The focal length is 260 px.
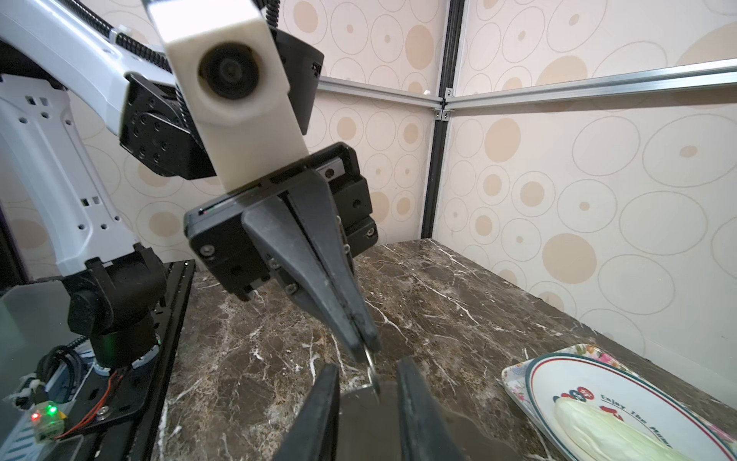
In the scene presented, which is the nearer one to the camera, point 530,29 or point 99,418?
point 99,418

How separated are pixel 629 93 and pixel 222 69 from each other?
63.2cm

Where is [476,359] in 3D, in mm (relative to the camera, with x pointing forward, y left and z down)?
(409, -174, 194)

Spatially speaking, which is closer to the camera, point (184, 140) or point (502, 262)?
point (184, 140)

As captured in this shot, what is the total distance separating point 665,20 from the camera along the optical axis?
1.352 feet

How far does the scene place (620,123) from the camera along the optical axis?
47.4 centimetres

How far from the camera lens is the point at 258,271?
0.511ft

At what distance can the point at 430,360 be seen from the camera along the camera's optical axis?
0.40 m

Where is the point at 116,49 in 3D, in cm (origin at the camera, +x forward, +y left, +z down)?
(22.1, 21.6, -14.4)

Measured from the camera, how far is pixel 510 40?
0.64m

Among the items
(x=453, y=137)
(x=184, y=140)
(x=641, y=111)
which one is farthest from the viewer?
(x=453, y=137)

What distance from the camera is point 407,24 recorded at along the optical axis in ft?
2.37

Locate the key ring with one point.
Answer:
[372, 374]

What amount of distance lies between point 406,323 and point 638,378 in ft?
1.08

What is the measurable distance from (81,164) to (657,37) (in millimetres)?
842

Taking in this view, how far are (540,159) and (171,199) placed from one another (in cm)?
86.2

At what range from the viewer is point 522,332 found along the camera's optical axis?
0.48 m

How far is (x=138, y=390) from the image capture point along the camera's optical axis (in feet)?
1.04
